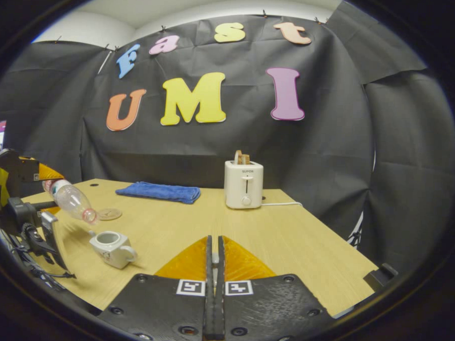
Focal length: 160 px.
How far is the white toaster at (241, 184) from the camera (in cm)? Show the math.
Physical size ≈ 12.8 cm
Endpoints: (224, 184), (262, 185)
Size in the image = sqrt((262 - 224)^2 + (185 - 184)^2) = 38 px
Depth = focal length * physical size / size in the image = 160 * 12.8 / 38 = 53.9 cm
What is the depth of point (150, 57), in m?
0.799
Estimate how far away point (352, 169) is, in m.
0.538
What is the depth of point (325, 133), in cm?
58.7
